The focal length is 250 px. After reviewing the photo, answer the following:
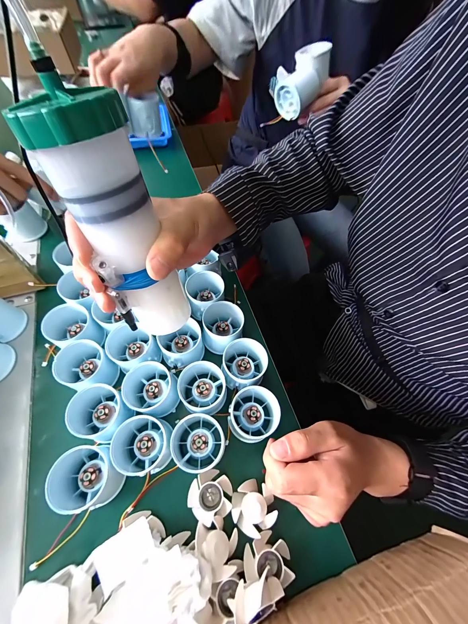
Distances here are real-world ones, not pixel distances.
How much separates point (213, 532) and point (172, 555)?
0.042 meters

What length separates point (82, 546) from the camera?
0.774ft

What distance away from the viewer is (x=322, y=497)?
20.5 centimetres

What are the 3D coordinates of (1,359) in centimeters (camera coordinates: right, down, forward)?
(-28.9, 5.9, 30.9)

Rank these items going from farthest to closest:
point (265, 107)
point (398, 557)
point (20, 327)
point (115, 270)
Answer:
1. point (265, 107)
2. point (20, 327)
3. point (398, 557)
4. point (115, 270)

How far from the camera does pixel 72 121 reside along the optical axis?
0.122 meters

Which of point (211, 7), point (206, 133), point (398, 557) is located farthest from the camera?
point (206, 133)

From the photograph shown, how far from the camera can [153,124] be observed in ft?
1.358

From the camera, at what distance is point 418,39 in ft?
0.837

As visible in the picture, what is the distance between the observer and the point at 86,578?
212mm

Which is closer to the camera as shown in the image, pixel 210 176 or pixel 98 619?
pixel 98 619

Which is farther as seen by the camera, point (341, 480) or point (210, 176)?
point (210, 176)

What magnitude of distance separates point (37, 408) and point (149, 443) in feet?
0.499

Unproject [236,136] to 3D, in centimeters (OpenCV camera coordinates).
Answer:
(0.9, -52.5, 74.2)

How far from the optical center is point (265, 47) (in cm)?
53.6

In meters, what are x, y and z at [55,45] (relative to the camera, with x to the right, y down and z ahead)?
(-0.410, -0.612, 0.571)

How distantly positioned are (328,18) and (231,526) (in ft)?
2.881

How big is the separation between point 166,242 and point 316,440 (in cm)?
21.4

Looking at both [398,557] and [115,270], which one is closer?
[115,270]

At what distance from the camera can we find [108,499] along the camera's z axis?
0.250 m

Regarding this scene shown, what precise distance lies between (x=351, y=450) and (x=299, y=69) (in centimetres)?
55.1

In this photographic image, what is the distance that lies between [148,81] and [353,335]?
0.541 meters

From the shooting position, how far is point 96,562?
0.719 ft
